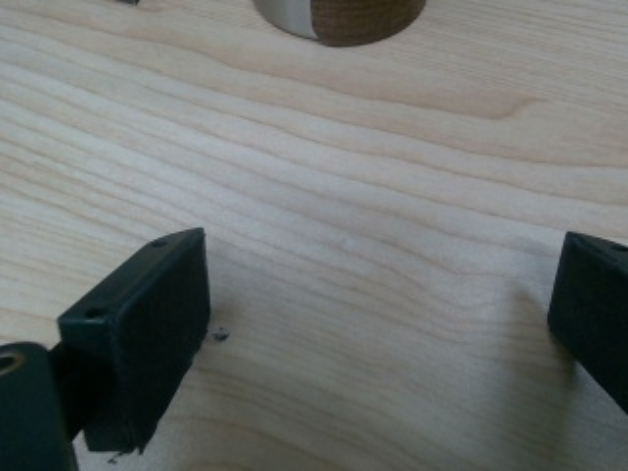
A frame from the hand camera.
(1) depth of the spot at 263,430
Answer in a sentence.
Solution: From where the picture was taken, the spot at 263,430 is about 9.2 centimetres away.
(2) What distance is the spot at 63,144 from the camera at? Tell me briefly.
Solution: The spot at 63,144 sits 13.1 centimetres from the camera.
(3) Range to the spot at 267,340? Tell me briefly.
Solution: The camera depth at the spot at 267,340 is 10.1 centimetres.
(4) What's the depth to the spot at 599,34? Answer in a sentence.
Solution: The camera sees the spot at 599,34 at a depth of 14.2 centimetres.
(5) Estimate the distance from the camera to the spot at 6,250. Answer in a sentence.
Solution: The distance between the lens and the spot at 6,250 is 11.5 centimetres.
